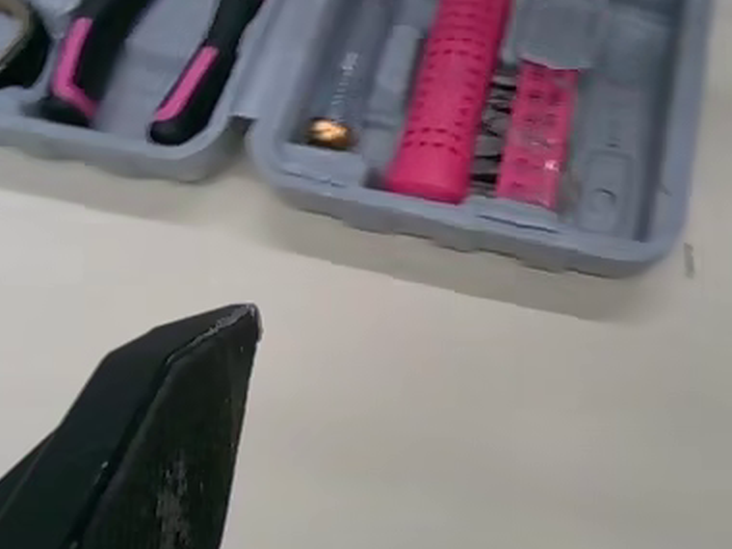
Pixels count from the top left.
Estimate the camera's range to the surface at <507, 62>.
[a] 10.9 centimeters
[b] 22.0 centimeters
b
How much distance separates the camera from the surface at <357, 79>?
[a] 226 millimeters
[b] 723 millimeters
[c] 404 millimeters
a
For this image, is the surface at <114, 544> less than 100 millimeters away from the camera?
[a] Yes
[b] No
a
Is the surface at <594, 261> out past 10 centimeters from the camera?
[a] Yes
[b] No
a
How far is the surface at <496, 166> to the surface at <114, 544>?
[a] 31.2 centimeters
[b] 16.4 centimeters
b
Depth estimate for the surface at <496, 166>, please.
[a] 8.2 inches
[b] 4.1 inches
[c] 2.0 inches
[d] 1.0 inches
a
